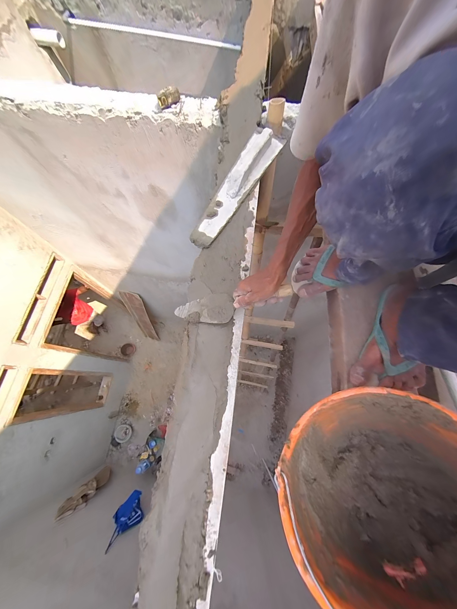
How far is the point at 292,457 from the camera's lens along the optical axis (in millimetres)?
332

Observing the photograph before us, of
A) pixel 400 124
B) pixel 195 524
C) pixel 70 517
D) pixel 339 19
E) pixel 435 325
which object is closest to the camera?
pixel 400 124

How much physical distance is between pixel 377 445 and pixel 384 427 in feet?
0.102

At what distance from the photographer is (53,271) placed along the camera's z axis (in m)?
1.989

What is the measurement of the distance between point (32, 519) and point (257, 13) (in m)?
3.541

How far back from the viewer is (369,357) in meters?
0.424

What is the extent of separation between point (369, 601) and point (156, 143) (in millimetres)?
1319

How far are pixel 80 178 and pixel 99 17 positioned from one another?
137.9 centimetres

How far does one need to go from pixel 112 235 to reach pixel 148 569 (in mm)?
1763

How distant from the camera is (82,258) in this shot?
2.057 meters

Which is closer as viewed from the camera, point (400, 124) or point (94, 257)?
point (400, 124)

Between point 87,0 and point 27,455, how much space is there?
3.444 m

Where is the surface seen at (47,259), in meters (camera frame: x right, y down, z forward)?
(-1.586, -0.397, 1.909)

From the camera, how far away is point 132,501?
2079 millimetres

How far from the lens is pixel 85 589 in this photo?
4.488 ft

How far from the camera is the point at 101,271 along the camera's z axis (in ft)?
7.450

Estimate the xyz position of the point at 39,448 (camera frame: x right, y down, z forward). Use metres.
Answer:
(-1.702, 1.299, 1.955)

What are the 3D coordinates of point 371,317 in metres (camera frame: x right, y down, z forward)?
(0.323, 0.030, 0.491)

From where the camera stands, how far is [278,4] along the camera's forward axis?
4.284ft

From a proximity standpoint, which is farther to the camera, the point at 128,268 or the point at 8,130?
the point at 128,268

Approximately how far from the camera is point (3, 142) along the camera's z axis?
1.094 metres

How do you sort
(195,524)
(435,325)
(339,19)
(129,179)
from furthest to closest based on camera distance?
(129,179) → (195,524) → (435,325) → (339,19)

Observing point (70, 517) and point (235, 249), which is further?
point (70, 517)
